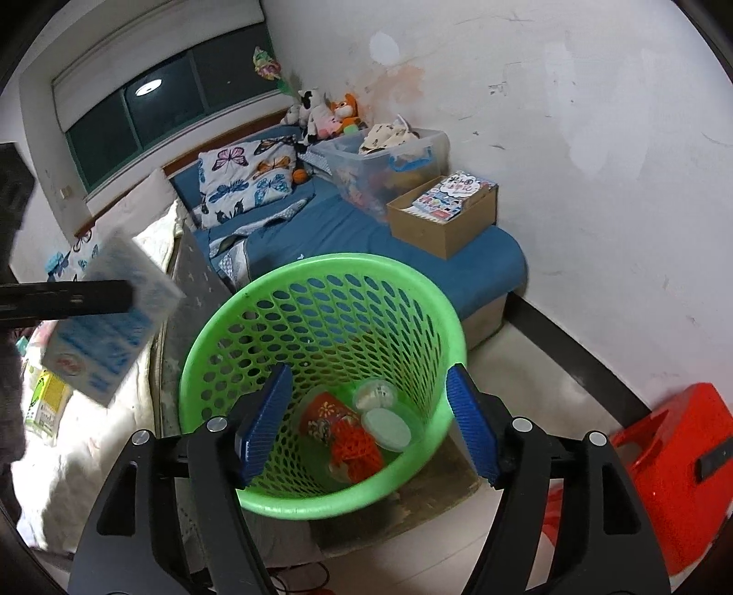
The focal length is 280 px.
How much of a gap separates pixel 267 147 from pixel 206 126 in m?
0.953

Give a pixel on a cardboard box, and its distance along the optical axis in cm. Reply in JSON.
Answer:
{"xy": [440, 215], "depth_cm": 72.0}

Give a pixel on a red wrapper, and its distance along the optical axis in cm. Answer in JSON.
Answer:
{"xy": [323, 414], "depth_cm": 35.5}

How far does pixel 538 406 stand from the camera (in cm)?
68.8

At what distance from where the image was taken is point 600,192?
0.422 metres

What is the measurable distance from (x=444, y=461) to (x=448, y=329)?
24.2cm

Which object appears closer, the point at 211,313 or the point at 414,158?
the point at 211,313

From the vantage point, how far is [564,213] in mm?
543

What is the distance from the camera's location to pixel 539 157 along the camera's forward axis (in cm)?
53.0

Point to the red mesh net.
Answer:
(355, 446)

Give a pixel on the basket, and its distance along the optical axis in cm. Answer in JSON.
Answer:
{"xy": [412, 293], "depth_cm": 26.7}

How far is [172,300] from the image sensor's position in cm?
13.4

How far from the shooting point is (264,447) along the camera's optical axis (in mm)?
78

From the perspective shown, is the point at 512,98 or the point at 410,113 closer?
the point at 512,98

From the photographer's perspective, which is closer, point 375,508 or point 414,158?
point 375,508

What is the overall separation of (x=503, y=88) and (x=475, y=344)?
2.500ft

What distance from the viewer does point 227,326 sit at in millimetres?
293

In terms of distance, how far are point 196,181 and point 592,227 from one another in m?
1.829

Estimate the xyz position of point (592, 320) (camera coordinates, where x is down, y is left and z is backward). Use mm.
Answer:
(66, -598, -578)

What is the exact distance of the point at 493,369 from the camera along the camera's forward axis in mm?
819

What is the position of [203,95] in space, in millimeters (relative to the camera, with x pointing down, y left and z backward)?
(-1673, 1384, -1609)

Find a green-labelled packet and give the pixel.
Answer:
(46, 403)

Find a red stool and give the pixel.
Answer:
[678,462]
